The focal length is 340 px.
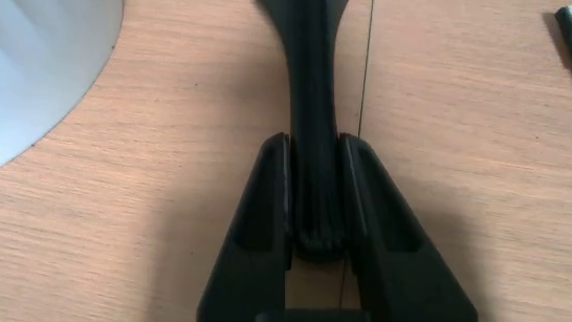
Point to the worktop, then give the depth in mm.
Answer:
[166, 230], 113 mm

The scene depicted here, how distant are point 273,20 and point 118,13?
70mm

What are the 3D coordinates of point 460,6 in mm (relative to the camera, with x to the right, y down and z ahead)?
(87, -77, 168)

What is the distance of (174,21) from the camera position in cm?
15.1

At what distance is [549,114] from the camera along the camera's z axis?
13.3 centimetres

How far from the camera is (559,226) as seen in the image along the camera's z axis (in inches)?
4.38

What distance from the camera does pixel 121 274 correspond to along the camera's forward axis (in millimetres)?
107

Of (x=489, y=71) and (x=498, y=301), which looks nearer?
(x=498, y=301)

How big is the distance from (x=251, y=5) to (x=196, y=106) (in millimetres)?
57

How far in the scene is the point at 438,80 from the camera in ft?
0.472

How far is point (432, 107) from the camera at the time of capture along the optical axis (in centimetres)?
13.7

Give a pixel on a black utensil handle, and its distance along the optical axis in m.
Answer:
(312,63), 0.129 m

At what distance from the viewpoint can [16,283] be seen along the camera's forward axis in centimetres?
10.8

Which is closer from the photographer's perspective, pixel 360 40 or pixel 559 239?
pixel 559 239

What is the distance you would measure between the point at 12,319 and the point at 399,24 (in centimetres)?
18.8

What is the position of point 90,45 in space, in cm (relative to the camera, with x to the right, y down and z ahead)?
(-7.9, -4.7, 13.7)

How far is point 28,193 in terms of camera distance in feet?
0.399

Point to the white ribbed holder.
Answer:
(19,63)

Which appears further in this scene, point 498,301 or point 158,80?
point 158,80

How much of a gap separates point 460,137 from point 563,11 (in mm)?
78
